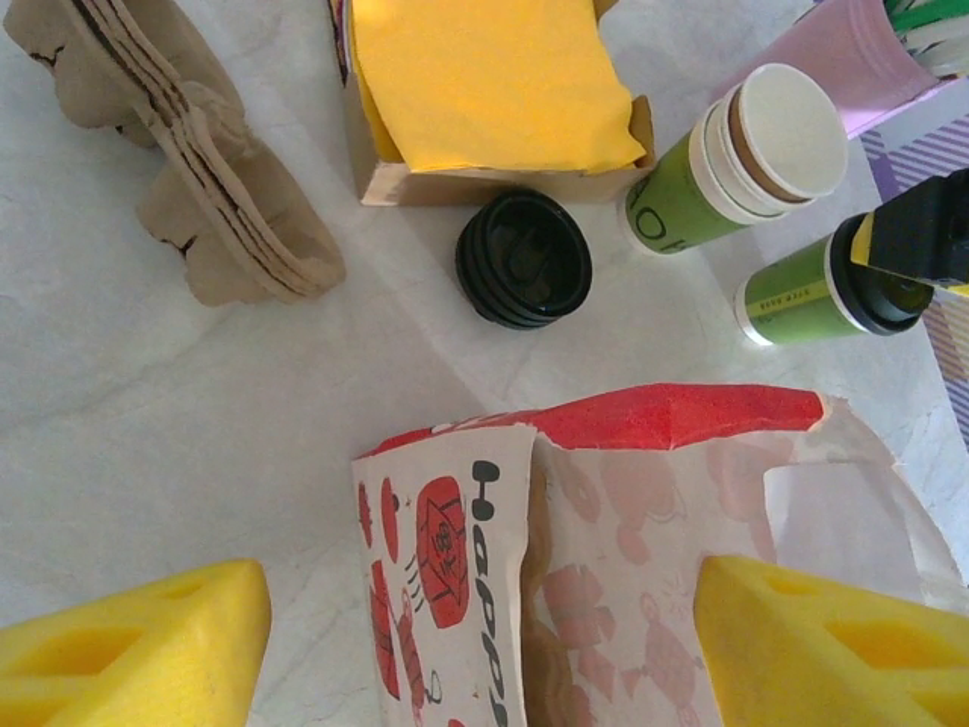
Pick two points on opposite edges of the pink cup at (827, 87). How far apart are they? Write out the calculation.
Actual size ≈ 9.8 cm
Opposite edges: (788, 31), (860, 132)
Size in the image = √((860 − 788)² + (132 − 31)²) = 124 px
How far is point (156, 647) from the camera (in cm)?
6.5
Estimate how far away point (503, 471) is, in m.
0.137
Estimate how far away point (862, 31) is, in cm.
41.0
